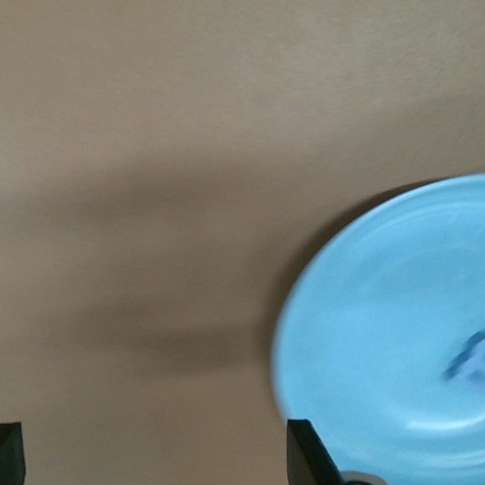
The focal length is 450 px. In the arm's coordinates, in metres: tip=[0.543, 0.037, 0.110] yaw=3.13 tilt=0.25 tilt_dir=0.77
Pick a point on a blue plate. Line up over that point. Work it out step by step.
Blue plate: at (414, 332)
Going straight down, the gripper lands at: (196, 313)
Offset right in the image ≈ 0.123 m
Offset up in the image ≈ -0.004 m
Image right, in the arm's axes = (cos(yaw), sin(yaw)) = (cos(3.13), sin(3.13)) = (-1.000, 0.012)
Image up, in the arm's axes = (-sin(yaw), cos(yaw)) = (-0.012, -1.000)
Move = offset right · image right + offset up · image up = 0.123 · (-1.000, 0.012) + (-0.004) · (-0.012, -1.000) = (-0.123, 0.005) m
New position = tip + move = (0.543, 0.037) + (-0.123, 0.005) = (0.420, 0.042) m
Distance to move = √((-0.123)² + 0.005²) = 0.123 m
Lined up to begin with (within 0.02 m)? 0.123 ≥ 0.02, so no
